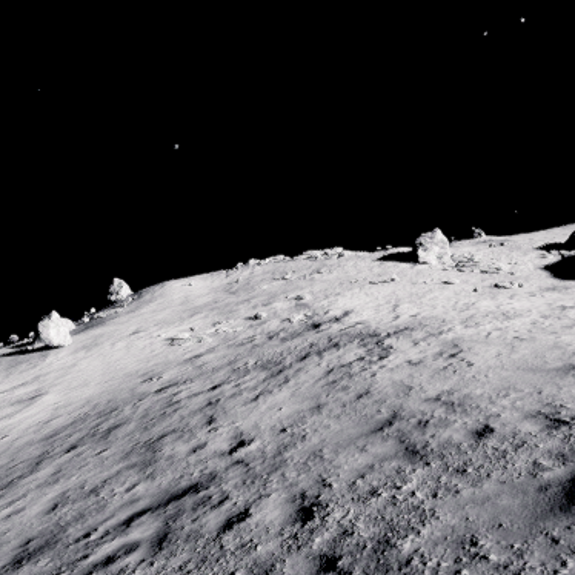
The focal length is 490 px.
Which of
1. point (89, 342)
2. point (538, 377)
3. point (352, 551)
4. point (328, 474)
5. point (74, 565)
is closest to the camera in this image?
point (352, 551)

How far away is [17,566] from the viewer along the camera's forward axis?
21.9ft

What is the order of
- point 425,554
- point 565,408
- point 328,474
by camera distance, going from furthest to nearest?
point 565,408 > point 328,474 > point 425,554

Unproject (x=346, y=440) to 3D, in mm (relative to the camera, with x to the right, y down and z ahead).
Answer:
(1068, 2866, 9021)

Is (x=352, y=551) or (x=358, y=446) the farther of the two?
(x=358, y=446)

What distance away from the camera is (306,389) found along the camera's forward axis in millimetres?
13391

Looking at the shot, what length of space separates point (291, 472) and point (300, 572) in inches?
120

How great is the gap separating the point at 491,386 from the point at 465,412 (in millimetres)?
1718

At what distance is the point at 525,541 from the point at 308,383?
9456 millimetres

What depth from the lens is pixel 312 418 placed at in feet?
35.6

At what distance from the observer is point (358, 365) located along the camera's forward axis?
14.9 metres

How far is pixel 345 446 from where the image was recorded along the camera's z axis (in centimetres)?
870

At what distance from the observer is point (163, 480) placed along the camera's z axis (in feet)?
29.9

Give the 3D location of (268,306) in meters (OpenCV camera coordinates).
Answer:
(-1.57, 1.62, 36.91)

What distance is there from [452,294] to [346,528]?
30.5 metres

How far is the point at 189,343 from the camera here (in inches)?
1111

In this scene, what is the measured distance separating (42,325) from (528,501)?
1279 inches

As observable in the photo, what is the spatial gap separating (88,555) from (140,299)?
49927mm

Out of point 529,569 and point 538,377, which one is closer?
point 529,569

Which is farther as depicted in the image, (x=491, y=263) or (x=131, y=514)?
(x=491, y=263)

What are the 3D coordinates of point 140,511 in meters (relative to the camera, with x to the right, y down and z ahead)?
(-2.52, 3.86, 7.80)

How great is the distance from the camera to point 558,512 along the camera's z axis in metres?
5.13

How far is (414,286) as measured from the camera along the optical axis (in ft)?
126
